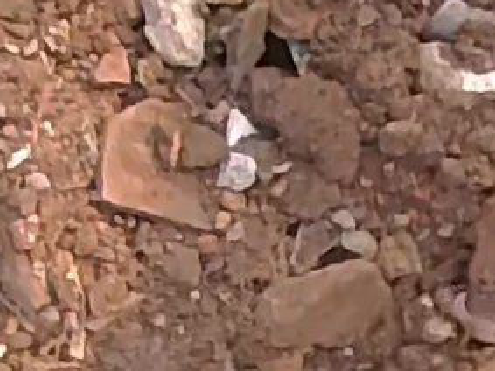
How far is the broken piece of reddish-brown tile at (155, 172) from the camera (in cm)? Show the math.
Edges: (155, 99), (155, 219)
True size ≈ 8.6 cm
Apparent size = 219 - 99 = 120 px
Focal length ≈ 1020 px
Depth = focal length · true size / apparent size = 1020 · 8.6 / 120 = 73.1 cm
